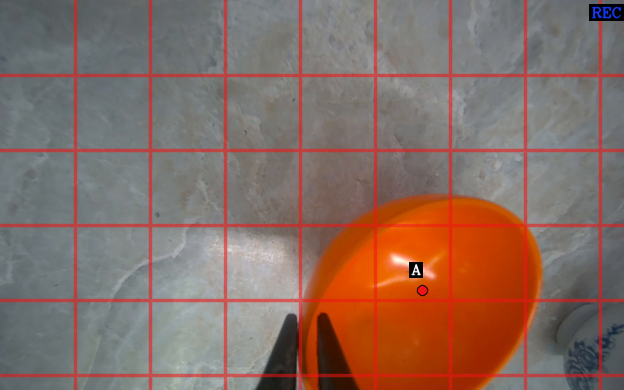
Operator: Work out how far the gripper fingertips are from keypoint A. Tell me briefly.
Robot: 8.5 centimetres, roughly.
